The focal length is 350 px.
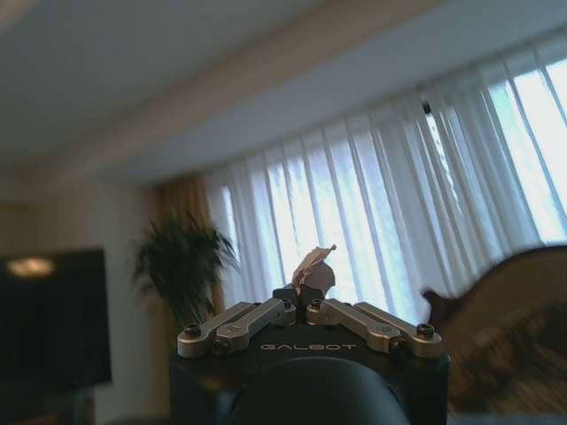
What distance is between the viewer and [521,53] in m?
2.23

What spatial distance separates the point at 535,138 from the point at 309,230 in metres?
1.59

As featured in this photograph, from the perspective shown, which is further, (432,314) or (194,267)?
(194,267)

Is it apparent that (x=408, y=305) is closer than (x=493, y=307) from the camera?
No

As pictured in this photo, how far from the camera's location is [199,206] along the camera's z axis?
3.09 metres

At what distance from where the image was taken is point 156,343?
293.6cm

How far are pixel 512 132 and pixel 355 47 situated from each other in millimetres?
1213

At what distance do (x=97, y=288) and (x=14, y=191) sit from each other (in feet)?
4.31

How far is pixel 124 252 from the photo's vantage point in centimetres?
289.1

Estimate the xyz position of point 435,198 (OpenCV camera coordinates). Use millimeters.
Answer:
(1055, -107, 2332)

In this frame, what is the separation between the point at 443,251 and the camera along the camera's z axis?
226.0 centimetres

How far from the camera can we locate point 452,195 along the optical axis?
7.508 feet

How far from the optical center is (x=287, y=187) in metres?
2.86

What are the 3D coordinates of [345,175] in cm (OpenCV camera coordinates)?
(50.8, -29.6, 264.1)

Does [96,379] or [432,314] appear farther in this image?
[96,379]

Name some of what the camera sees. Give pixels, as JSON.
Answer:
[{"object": "crumpled white paper scrap", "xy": [312, 272]}]

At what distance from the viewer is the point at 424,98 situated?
97.31 inches

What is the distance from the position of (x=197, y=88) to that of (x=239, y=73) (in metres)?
0.33
